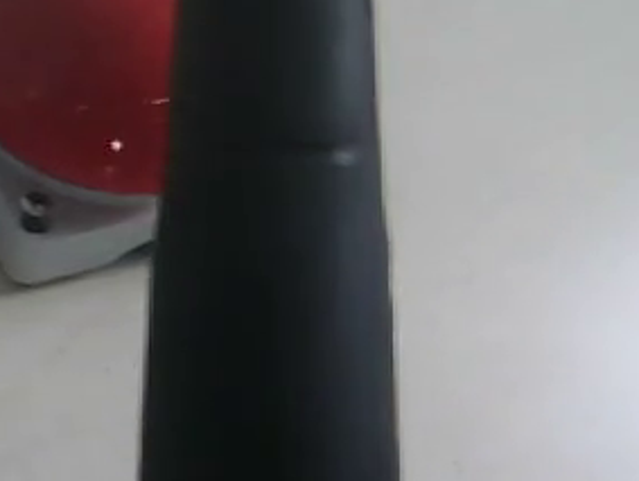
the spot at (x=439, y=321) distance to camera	35 cm.
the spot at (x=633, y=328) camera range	38 cm.
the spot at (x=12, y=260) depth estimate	29 cm.
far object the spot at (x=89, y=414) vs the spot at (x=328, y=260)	The spot at (x=89, y=414).
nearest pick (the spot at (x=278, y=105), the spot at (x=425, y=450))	The spot at (x=278, y=105).
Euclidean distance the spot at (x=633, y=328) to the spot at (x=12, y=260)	21 cm.
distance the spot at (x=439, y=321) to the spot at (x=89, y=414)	12 cm.
